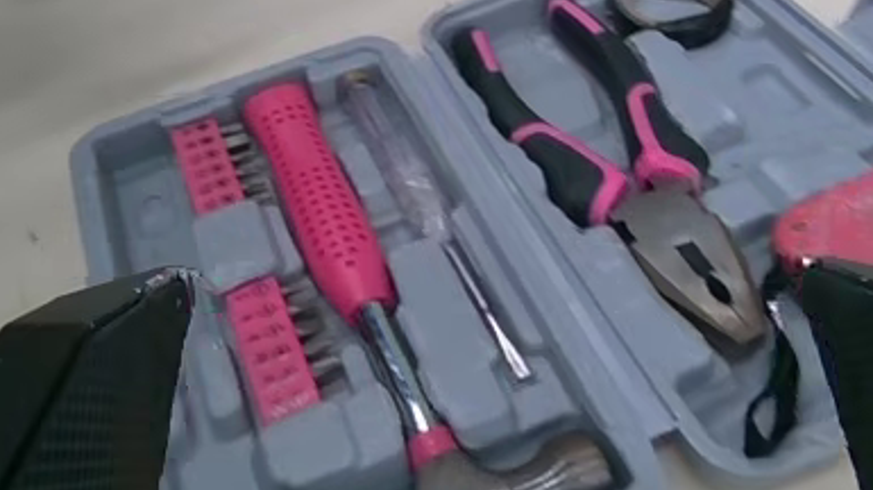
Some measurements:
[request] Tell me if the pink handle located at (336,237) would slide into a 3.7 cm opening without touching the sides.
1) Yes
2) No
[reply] 1) Yes
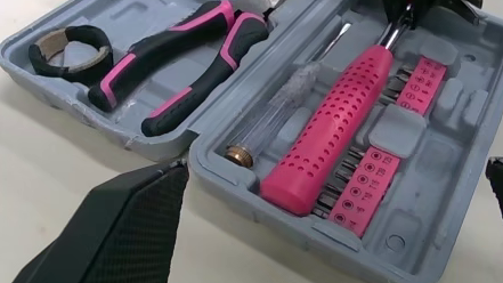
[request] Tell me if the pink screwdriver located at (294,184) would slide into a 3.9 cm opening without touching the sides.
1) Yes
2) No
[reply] 1) Yes
